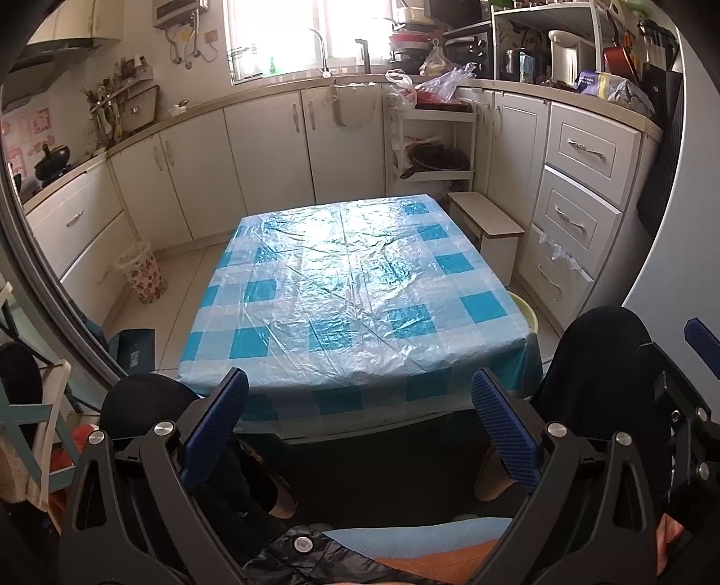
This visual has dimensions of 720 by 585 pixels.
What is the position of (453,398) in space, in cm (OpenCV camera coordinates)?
(12.6, 14.0, 33.3)

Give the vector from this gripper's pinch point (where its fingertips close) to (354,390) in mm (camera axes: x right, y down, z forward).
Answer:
(-4, 78, 176)

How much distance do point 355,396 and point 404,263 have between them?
24.9 cm

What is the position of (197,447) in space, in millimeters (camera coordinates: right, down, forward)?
(-50, 48, 65)

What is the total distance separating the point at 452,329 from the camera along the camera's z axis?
0.35 m

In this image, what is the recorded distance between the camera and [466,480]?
1.740 ft

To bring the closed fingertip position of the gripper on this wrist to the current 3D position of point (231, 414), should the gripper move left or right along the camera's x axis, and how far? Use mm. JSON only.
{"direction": "left", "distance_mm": 50}

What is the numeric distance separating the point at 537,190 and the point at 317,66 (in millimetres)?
1460

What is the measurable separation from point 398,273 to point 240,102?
44.87 inches

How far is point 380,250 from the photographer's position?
19.82 inches

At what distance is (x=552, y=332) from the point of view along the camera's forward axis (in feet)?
2.69

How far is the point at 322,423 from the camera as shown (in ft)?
1.10

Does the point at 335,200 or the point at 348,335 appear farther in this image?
the point at 335,200

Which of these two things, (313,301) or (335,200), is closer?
(313,301)

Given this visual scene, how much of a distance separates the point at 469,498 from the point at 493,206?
3.376 ft

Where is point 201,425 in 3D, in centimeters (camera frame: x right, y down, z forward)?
(-5.1, 4.3, 7.2)

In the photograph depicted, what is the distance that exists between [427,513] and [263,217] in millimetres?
825

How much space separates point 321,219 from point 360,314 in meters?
0.31

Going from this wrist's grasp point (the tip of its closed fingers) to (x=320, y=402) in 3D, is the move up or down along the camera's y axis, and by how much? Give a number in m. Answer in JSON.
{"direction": "down", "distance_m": 0.096}

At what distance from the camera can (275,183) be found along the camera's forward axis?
1255 mm

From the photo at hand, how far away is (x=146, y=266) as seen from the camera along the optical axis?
1012 millimetres

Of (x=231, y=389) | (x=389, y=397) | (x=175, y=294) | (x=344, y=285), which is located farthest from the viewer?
(x=175, y=294)

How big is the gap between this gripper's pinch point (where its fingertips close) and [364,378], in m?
0.19

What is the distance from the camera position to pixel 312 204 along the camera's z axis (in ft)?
4.47

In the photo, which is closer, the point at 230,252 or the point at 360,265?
the point at 360,265

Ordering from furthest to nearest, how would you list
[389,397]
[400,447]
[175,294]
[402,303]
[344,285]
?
[175,294] → [400,447] → [344,285] → [402,303] → [389,397]

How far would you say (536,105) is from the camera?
597mm
